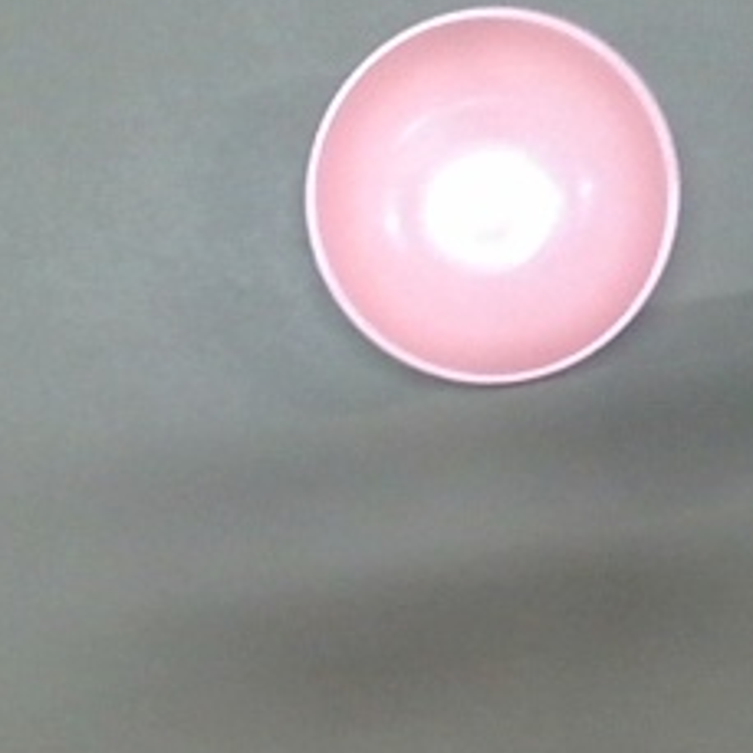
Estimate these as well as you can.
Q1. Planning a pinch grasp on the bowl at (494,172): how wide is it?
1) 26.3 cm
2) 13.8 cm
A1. 2)

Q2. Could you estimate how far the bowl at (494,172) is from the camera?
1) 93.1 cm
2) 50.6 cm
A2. 2)

